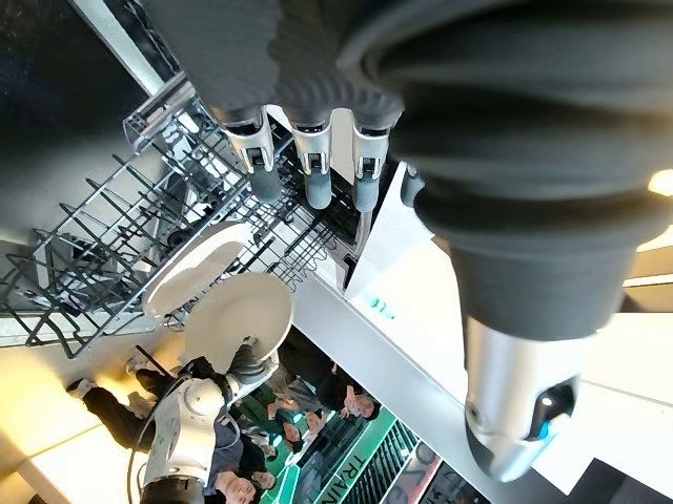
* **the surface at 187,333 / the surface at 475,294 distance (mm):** 557
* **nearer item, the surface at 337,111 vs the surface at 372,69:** surface at 372,69
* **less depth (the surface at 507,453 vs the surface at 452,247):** surface at 452,247
